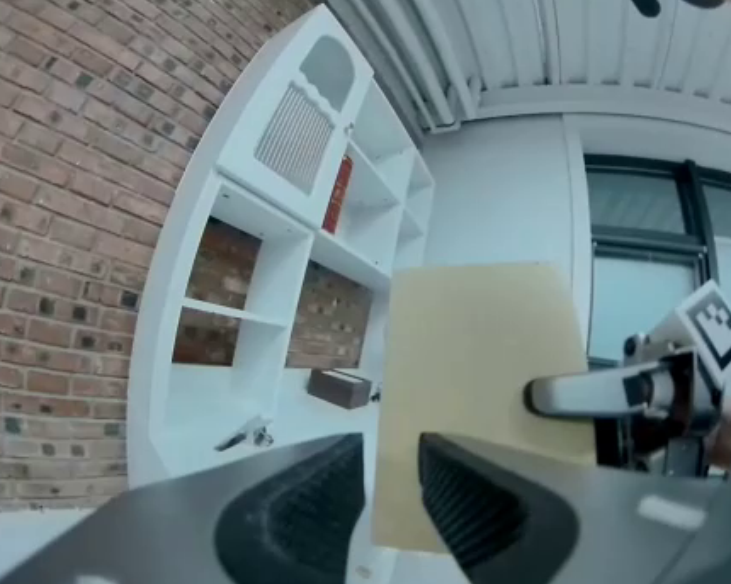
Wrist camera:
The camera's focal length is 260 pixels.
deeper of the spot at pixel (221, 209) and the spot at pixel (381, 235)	spot at pixel (381, 235)
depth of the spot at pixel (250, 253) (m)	0.846
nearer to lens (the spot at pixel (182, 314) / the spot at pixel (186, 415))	spot at pixel (186, 415)
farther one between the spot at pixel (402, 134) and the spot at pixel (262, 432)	spot at pixel (402, 134)
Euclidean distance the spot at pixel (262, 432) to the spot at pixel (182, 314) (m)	0.435
